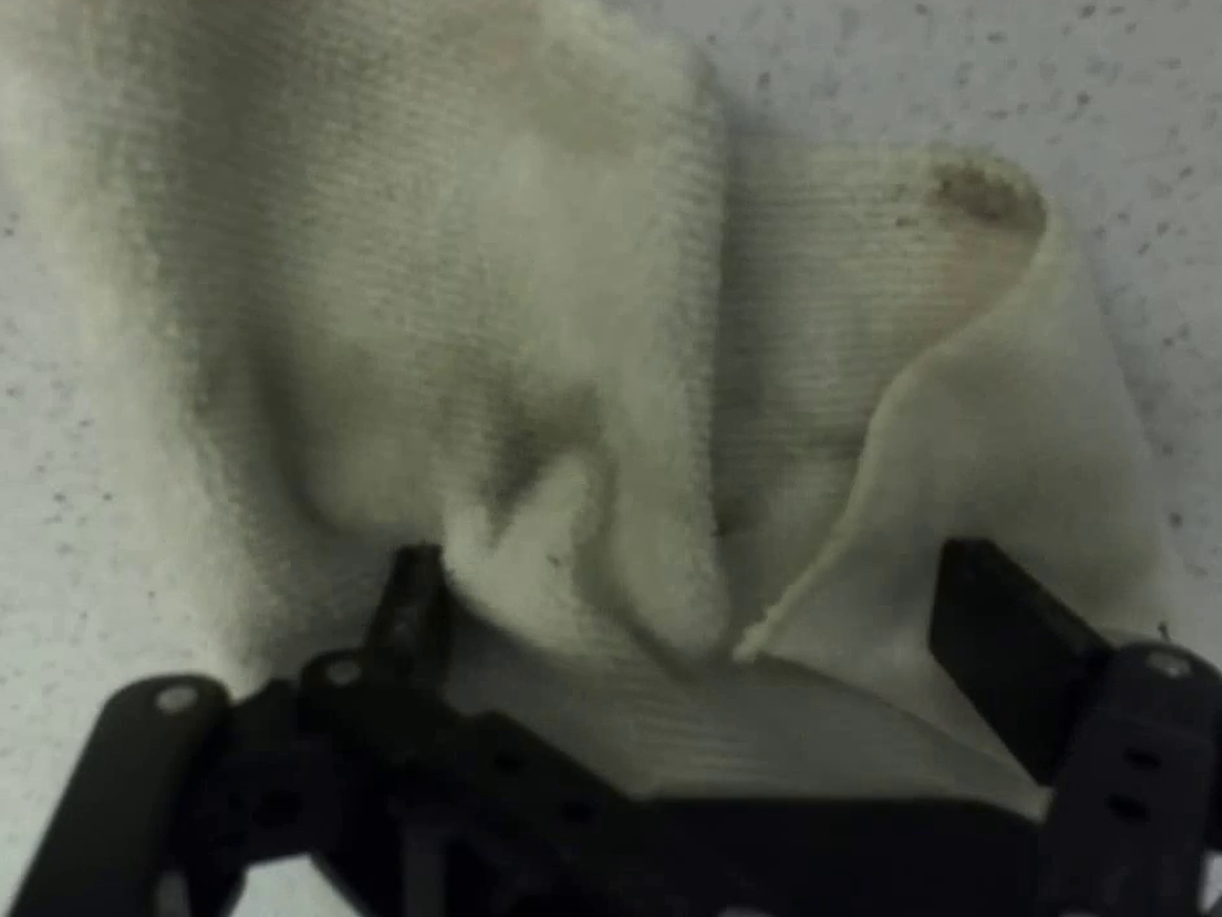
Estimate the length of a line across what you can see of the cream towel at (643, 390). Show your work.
Real span ~ 15.3 cm
Endpoints: (91, 361), (1136, 416)
Apparent span = sqrt((1136 - 91)**2 + (416 - 361)**2) = 1046 px
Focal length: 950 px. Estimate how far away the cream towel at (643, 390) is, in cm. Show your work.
Depth = focal length * real span / apparent span = 950 * 15.3 / 1046 = 13.9 cm
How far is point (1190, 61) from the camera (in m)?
0.124
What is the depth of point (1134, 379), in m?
0.146
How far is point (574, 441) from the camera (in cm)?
14.0
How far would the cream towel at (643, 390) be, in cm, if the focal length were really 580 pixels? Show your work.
Depth = focal length * real span / apparent span = 580 * 15.3 / 1046 = 8.5 cm
